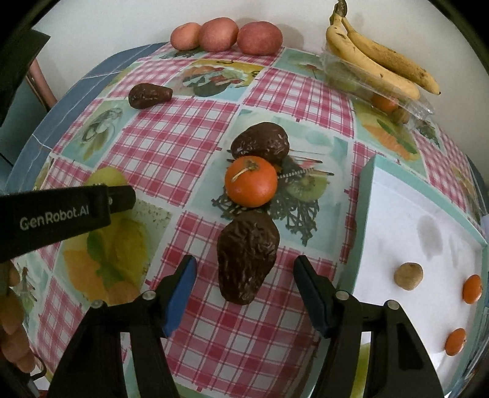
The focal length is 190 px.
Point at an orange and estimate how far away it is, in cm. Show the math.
Pixel: (250, 180)
Edges: (224, 181), (277, 181)
Size in pixels = 277 − 224 = 53 px
True size ≈ 3.5 cm
Depth = focal length × true size ÷ size in pixels = 190 × 3.5 ÷ 53 = 12.5 cm
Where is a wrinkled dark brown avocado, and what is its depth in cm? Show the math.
Pixel: (248, 241)
Edges: (217, 252), (274, 262)
Size in pixels = √((274 − 217)² + (262 − 252)²) = 58 px
True size ≈ 3.3 cm
Depth = focal length × true size ÷ size in pixels = 190 × 3.3 ÷ 58 = 10.8 cm
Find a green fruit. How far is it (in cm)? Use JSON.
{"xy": [309, 188], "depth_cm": 14.5}
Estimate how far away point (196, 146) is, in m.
0.16
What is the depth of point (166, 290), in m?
0.07
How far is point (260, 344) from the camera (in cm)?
10.3
